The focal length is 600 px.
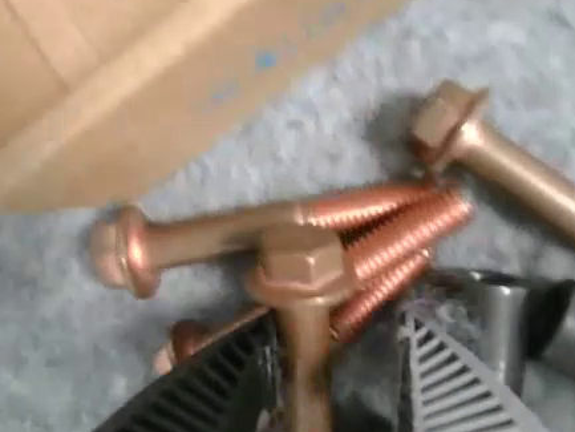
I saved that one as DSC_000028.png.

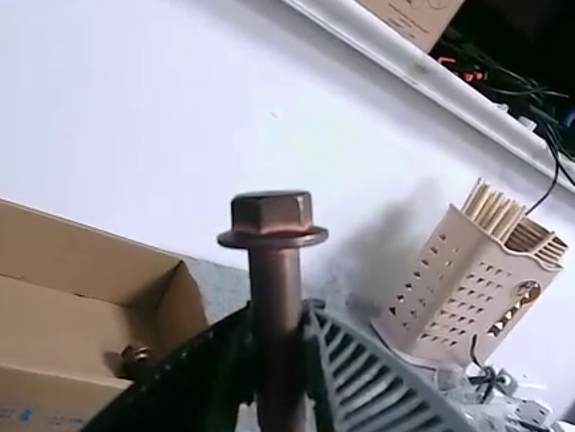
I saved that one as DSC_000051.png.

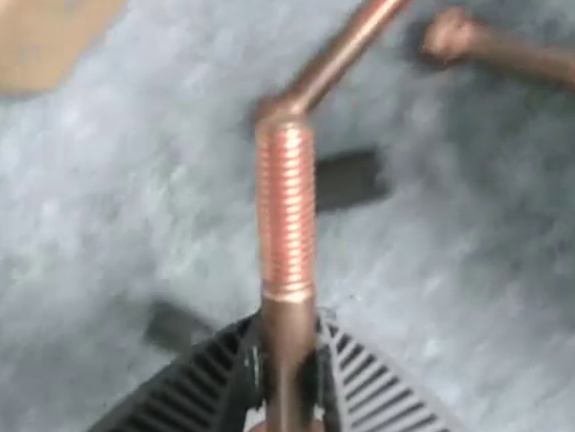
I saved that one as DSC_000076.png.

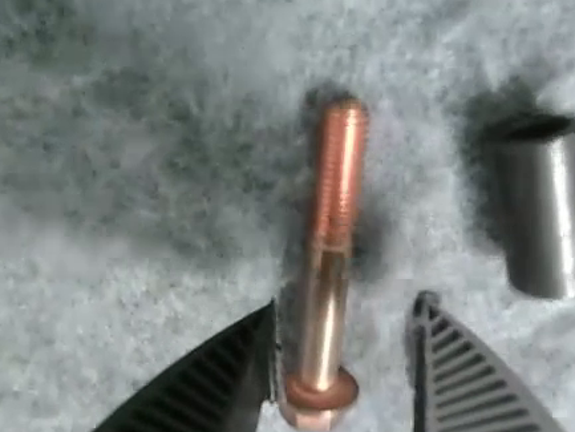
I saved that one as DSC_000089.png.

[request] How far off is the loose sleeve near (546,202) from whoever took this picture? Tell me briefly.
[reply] Around 11.1cm.
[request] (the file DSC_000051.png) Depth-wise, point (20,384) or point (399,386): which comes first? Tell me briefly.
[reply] Point (399,386) is nearer.
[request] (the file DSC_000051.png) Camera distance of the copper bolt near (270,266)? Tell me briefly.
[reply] 11.6cm, roughly.
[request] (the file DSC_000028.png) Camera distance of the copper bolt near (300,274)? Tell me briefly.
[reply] 10.3cm, roughly.
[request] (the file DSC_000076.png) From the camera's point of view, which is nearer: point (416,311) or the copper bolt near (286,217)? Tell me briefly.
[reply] The copper bolt near (286,217), by the look of it.
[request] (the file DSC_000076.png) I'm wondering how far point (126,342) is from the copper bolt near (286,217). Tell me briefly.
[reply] About 14.0cm apart.
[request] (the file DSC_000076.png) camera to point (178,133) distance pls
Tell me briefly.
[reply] Roughly 21.2cm from the viewpoint.
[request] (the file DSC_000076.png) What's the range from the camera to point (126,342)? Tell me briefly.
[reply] The depth is 22.5cm.
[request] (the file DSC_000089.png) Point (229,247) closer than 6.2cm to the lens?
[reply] nope
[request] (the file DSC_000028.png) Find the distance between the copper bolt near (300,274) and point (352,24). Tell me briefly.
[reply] It comes to 4.9cm.
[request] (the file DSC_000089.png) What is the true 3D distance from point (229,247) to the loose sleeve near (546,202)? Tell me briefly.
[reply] Around 6.6cm, point to point.
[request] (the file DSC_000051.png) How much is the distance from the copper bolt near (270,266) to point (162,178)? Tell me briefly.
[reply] Around 40.8cm, point to point.
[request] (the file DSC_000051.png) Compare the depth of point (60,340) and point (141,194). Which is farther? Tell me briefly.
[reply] Point (141,194) sits farther back.
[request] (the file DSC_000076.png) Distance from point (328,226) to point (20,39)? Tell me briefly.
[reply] approx 11.1cm
